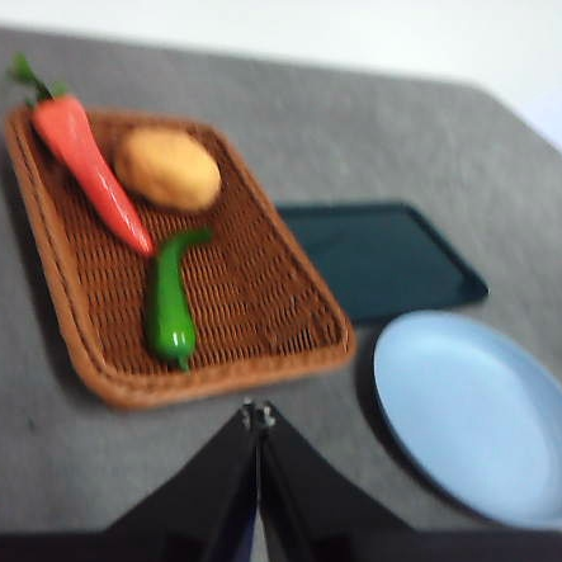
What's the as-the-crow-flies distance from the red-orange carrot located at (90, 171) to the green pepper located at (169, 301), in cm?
12.5
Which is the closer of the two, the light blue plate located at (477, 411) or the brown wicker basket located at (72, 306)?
brown wicker basket
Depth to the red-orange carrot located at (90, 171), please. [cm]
43.6
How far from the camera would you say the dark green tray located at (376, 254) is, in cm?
58.9
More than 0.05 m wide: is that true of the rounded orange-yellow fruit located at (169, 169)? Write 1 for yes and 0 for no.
1
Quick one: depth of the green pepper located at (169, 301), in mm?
396
